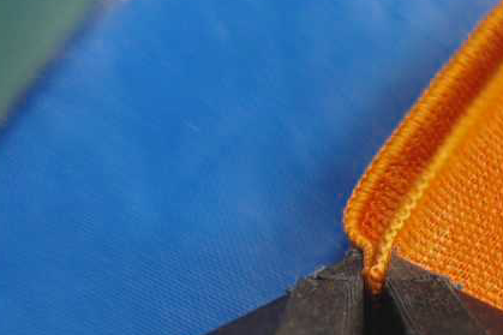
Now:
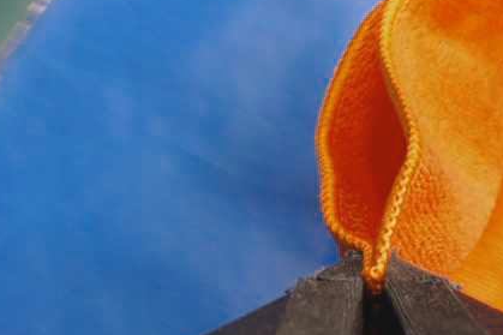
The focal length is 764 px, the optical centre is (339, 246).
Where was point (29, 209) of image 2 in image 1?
[243, 123]
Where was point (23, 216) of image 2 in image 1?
[233, 132]
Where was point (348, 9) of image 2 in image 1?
out of view
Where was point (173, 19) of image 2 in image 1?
out of view
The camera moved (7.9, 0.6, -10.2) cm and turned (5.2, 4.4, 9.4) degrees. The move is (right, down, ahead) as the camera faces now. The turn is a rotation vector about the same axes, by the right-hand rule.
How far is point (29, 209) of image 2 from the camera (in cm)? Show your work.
In image 1: (243, 123)
Lens distortion: small
Without the rotation = (243, 123) rotated by (-5.2, -4.4, -9.4) degrees = (171, 214)
Parallax in x = 171 - 29 = 142 px
Pixels from centre = 171 - 339 = -168 px
Depth = (focal length * move right - pixels from centre * move ahead) / parallax = (764 * 7.9 - (-168) * (-10.2)) / 142 = (6035.6 - 1713.6) / 142 = 4322 / 142 = 30.4 cm
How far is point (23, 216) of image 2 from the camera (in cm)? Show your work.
In image 1: (233, 132)
Lens distortion: small
Without the rotation = (233, 132) rotated by (-5.2, -4.4, -9.4) degrees = (162, 224)
Parallax in x = 162 - 23 = 139 px
Pixels from centre = 162 - 339 = -177 px
Depth = (focal length * move right - pixels from centre * move ahead) / parallax = (764 * 7.9 - (-177) * (-10.2)) / 139 = (6035.6 - 1805.4) / 139 = 4230.2 / 139 = 30.4 cm
